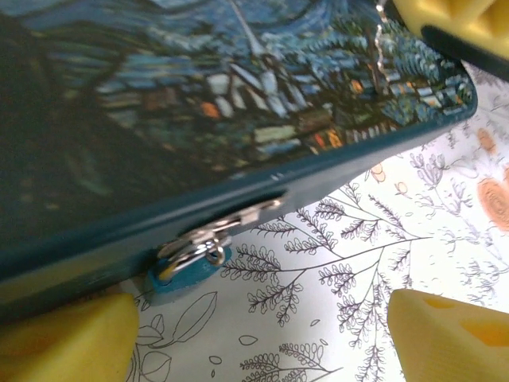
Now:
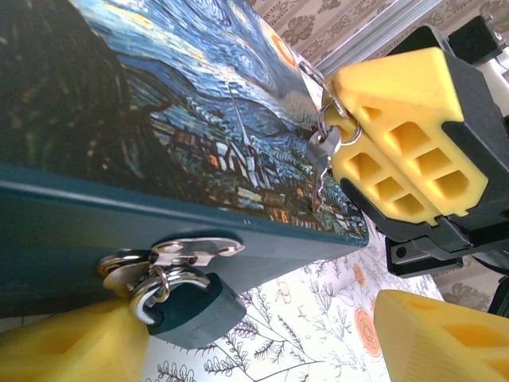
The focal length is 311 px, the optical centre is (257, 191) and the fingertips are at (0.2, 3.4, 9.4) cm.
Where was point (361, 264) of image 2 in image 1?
[491, 128]
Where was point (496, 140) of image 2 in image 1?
out of view
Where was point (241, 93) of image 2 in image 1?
out of view
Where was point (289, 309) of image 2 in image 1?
[383, 187]
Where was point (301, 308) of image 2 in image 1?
[399, 185]
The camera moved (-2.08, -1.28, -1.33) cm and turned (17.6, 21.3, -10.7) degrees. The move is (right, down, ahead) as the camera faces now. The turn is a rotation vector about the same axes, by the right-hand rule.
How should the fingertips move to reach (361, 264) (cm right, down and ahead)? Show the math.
In image 1: (491, 128)
Lens distortion: small, but the point shifts too little to triangulate reliably
Depth ≈ 30.9 cm
Right of the camera = (x - centre x) × depth / focal length = (361 - 257) × 30.9 / 311 = 10.3 cm
Down from the camera = (y - centre y) × depth / focal length = (264 - 191) × 30.9 / 311 = 7.3 cm
From the fingertips = (right, down, depth) - fingertips = (10.3, 7.3, 30.9) - (0.2, 3.4, 9.4) = (10.1, 3.9, 21.5) cm
If I closed now, would that point be between the fingertips? no
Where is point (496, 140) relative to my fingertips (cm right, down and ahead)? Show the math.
In image 1: out of view, so can't triangulate
Depth ≈ 9.6 cm
Right of the camera ≈ 7.5 cm
Down from the camera ≈ -1.6 cm
From the fingertips = (right, down, depth) - fingertips = (7.5, -1.6, 9.6) - (0.2, 3.4, 9.4) = (7.3, -5.0, 0.2) cm
If I closed now, would that point be between the fingertips? no
